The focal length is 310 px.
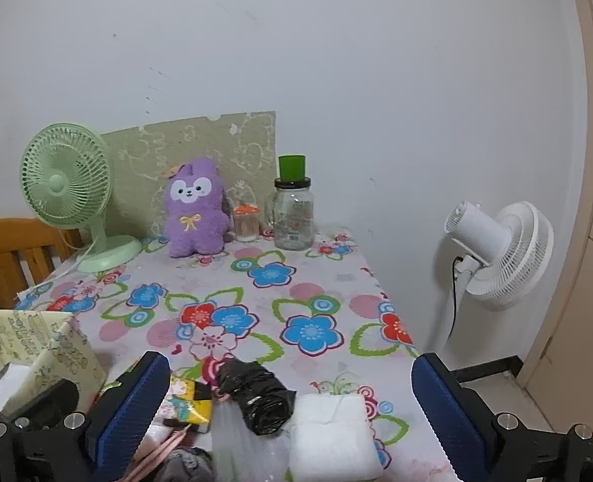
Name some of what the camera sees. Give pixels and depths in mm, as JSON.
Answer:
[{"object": "desk", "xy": [333, 287], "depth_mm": 492}, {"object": "plain white wall", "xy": [342, 51], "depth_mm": 615}, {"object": "white fan", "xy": [502, 252], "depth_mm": 605}, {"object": "black crumpled bag", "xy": [260, 394], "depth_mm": 235}]

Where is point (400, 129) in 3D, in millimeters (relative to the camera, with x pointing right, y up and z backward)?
(253, 276, -693)

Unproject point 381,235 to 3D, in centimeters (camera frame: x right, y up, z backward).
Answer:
(22.4, 1.6, -79.1)

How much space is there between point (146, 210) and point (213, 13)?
0.51 metres

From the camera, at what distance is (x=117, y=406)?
0.07 m

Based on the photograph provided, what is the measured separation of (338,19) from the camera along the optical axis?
582 millimetres

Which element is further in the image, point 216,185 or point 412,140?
point 412,140

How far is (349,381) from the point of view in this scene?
0.999 feet

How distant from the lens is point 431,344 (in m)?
0.96

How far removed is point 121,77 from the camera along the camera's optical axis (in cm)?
58.3

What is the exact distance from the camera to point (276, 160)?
2.307 feet

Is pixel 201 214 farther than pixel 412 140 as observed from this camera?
No

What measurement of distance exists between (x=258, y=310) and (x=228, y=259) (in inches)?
7.53

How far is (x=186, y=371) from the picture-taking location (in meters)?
0.32

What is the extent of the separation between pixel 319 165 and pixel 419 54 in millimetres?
392

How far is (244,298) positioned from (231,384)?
214 millimetres

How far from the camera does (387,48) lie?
0.61 m

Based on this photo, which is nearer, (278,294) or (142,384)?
(142,384)
